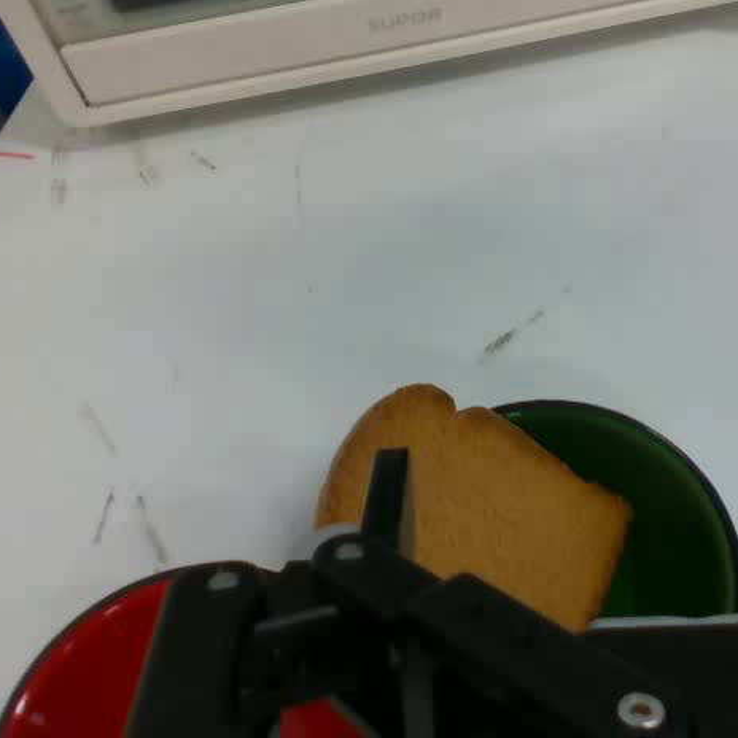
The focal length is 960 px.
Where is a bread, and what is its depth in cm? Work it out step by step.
Pixel: (506, 516)
Endpoints: (344, 442), (618, 558)
Size in pixels = √((618 − 344)² + (558 − 442)²) = 298 px
Real size ≈ 13.1 cm
Depth = focal length × real size ÷ size in pixels = 960 × 13.1 ÷ 298 = 42.2 cm
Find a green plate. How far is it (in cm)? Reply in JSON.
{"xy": [683, 562], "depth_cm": 42.1}
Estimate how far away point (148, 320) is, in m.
0.56
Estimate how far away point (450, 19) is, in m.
0.60
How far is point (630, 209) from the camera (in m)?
0.57
